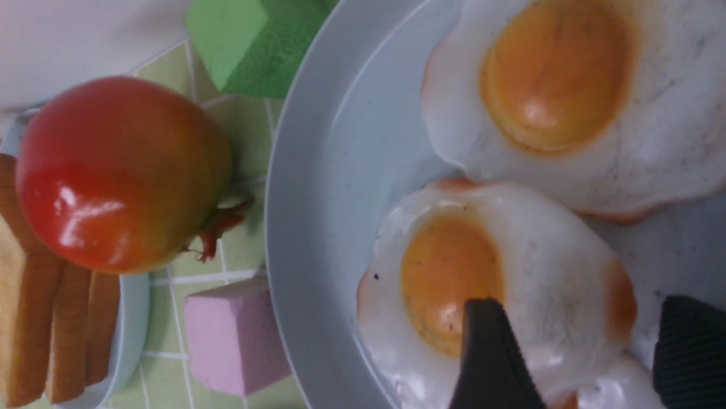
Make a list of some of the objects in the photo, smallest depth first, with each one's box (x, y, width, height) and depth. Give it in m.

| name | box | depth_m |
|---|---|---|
| fried egg | [357, 180, 280, 229] | 0.126 |
| fried egg | [421, 0, 305, 222] | 0.132 |
| green block | [185, 0, 151, 99] | 0.175 |
| gray plate | [267, 0, 459, 409] | 0.191 |
| pink block | [184, 278, 108, 119] | 0.196 |
| bread slice | [0, 155, 64, 253] | 0.274 |
| white bowl | [0, 111, 150, 298] | 0.292 |
| bread slice | [86, 273, 34, 113] | 0.297 |
| bread slice | [45, 262, 47, 142] | 0.303 |

